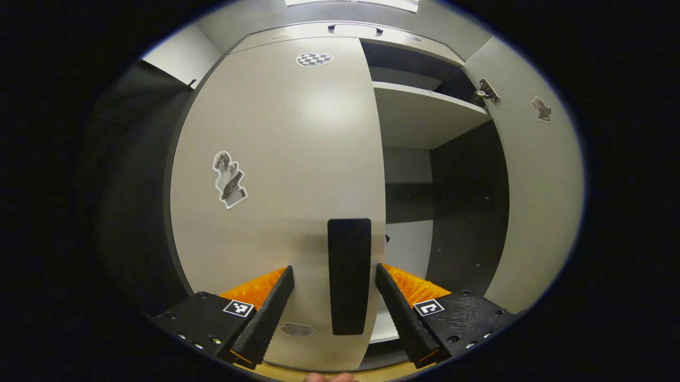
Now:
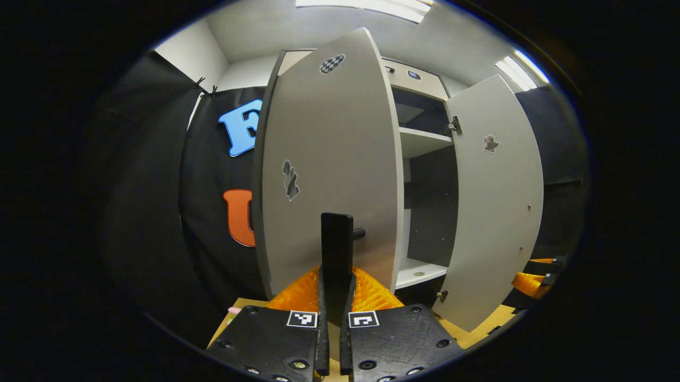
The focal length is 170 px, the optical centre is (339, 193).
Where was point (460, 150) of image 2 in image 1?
[502, 125]
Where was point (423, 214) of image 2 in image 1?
[452, 225]
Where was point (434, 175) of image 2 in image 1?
[467, 170]
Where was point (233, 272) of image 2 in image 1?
hidden
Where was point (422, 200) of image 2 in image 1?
[452, 207]
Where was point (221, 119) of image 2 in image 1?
hidden
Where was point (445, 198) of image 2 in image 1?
[486, 203]
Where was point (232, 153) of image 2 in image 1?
hidden
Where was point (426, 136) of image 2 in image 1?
[450, 100]
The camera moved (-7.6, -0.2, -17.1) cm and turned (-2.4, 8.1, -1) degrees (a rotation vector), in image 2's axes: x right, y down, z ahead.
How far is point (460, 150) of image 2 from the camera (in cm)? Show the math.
Same point in image 1: (502, 125)
Lens distortion: too large to triangulate
Depth by eye ≈ 37.0 cm
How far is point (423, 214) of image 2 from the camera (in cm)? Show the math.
Same point in image 1: (452, 225)
Lens distortion: too large to triangulate
Depth by eye ≈ 58.9 cm
